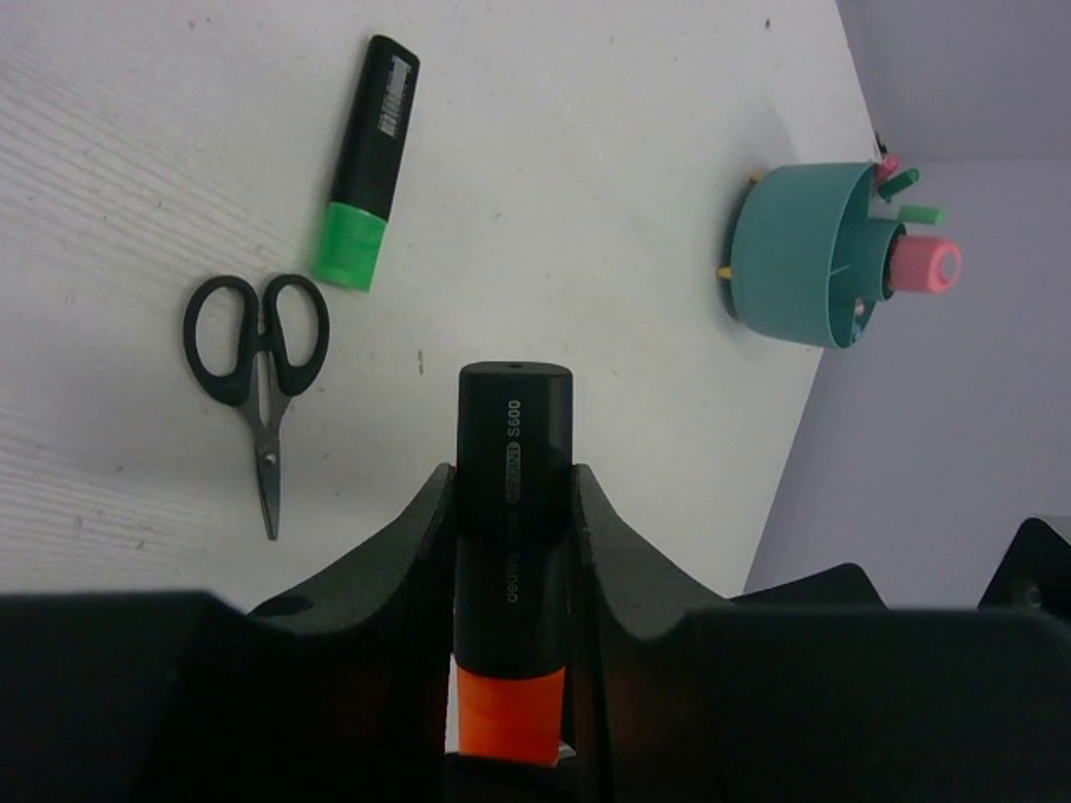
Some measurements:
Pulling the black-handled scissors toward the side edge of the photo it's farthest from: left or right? right
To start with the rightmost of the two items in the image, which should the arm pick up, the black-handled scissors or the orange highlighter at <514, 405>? the orange highlighter
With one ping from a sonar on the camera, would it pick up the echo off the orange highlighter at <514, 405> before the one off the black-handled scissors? yes
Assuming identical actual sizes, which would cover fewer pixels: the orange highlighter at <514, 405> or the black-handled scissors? the black-handled scissors
